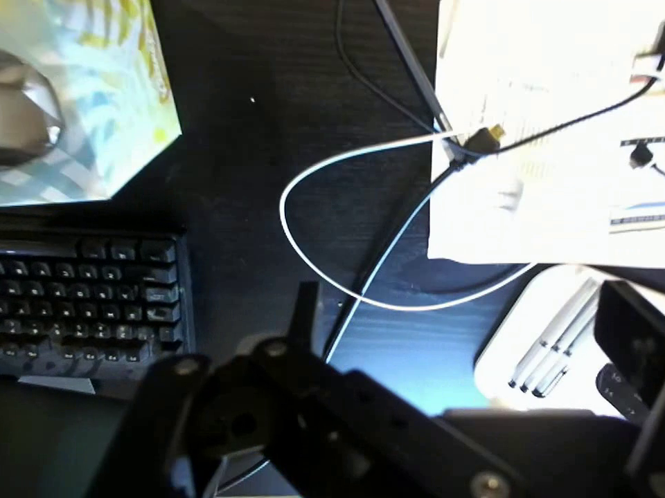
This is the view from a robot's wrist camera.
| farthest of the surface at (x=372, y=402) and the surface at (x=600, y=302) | the surface at (x=600, y=302) |
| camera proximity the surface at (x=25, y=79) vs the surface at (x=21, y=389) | the surface at (x=25, y=79) |
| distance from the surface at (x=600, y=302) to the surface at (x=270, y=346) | 11 cm |
